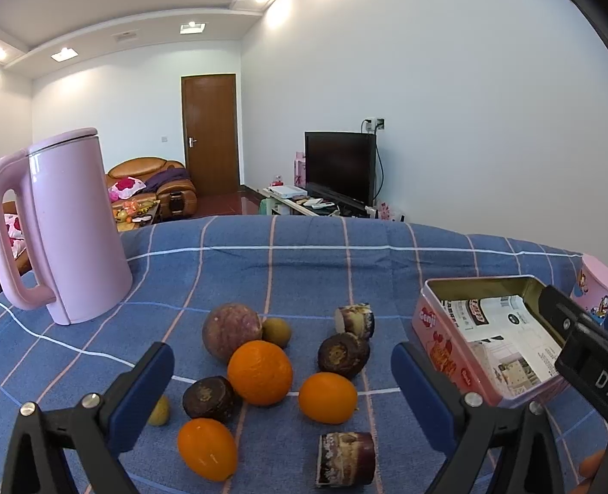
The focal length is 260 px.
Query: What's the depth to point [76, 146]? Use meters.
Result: Maybe 0.181 m.
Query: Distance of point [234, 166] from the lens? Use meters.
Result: About 4.170 m.
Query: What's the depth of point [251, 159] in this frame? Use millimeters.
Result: About 3761 mm from the camera.
